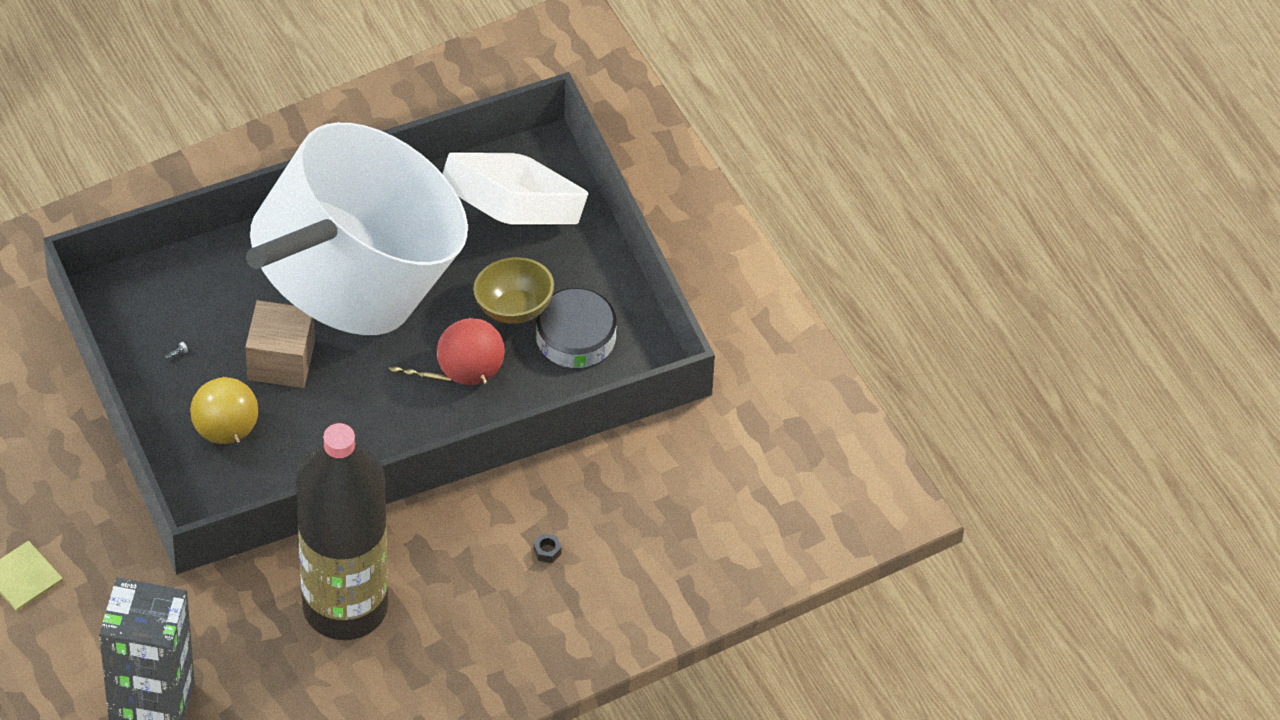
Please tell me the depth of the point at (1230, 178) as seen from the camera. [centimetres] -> 648
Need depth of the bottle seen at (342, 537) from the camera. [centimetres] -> 515
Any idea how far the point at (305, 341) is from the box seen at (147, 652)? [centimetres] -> 47
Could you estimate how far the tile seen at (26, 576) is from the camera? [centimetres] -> 534
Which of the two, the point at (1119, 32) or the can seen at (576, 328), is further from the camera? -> point at (1119, 32)
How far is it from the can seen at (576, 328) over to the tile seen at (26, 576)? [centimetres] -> 64
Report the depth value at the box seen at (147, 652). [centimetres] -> 511
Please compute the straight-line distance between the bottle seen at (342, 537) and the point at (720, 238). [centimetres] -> 67
